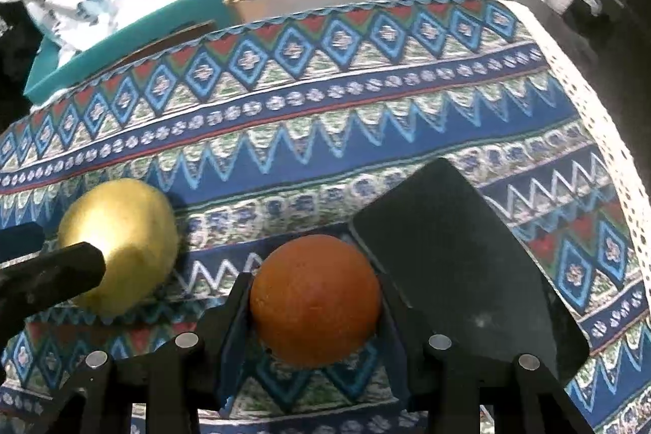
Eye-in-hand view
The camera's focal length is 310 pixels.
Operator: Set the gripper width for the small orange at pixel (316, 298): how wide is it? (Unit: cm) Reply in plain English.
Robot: roughly 4.2 cm
